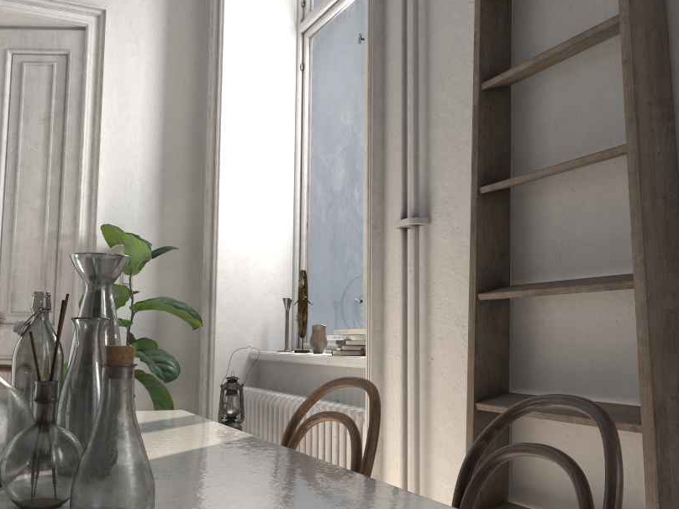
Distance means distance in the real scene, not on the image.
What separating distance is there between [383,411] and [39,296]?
1.34 meters

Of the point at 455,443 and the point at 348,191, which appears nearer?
the point at 455,443

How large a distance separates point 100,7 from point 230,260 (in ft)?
5.61

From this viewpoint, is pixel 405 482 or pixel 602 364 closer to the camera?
pixel 602 364

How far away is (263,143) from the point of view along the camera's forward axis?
14.2 feet

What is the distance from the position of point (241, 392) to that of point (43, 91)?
2299 millimetres

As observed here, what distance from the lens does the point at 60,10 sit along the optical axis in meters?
4.24

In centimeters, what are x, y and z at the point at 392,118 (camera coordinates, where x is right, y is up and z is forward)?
(17, 44, 243)

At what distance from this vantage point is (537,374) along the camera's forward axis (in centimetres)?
174

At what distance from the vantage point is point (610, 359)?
155cm

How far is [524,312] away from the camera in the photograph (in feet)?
5.88

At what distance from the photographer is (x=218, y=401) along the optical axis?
4055mm

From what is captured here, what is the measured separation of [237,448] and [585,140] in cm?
100

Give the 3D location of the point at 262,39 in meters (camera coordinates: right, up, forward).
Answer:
(-0.45, 1.27, 4.39)

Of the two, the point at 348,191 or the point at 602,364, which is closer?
the point at 602,364

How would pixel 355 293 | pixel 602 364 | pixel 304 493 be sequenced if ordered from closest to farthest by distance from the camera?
pixel 304 493 → pixel 602 364 → pixel 355 293

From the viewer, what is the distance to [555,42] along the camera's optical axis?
1757 millimetres

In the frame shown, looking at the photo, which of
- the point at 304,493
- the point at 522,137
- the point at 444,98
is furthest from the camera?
the point at 444,98

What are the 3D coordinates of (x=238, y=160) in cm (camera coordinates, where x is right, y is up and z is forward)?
(-58, 54, 425)

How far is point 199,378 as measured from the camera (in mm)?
4309

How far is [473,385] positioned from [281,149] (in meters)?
2.84

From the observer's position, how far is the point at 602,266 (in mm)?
1585

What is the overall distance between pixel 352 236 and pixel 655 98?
2.42m
